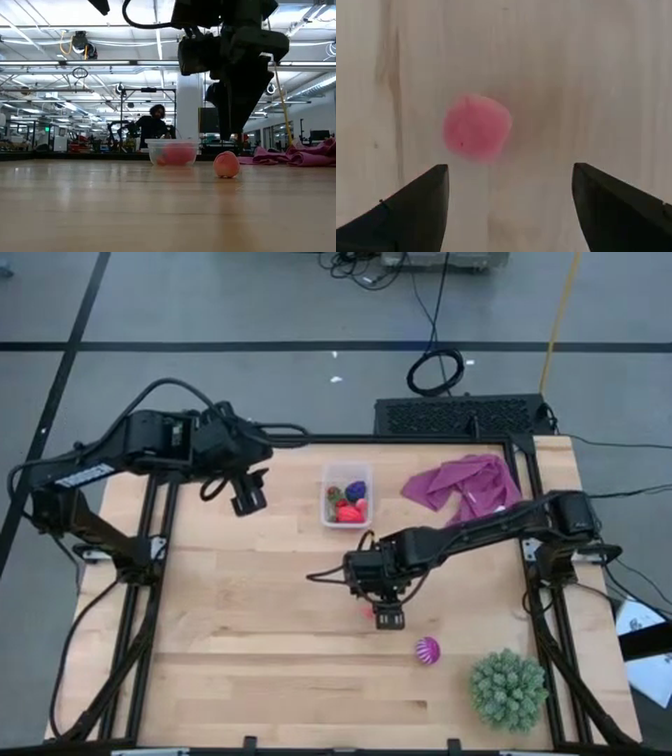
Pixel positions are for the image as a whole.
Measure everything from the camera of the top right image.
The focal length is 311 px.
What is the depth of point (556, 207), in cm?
15.9
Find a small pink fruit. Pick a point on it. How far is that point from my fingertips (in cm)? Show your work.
Where the fingertips would meet: at (510, 176), depth: about 10.9 cm
Small pink fruit: at (478, 127), depth: about 14.4 cm
Ahead = object depth - fingertip depth = 14.4 - 10.9 = 3.5 cm
Right of the fingertips: about -1.1 cm
Down from the fingertips: about -1.6 cm
Straight-line distance = sqrt(ahead^2 + right^2 + down^2) = sqrt(3.5^2 + (-1.1)^2 + (-1.6)^2) = 4.0 cm
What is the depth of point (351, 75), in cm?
16.2
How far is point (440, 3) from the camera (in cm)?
14.9
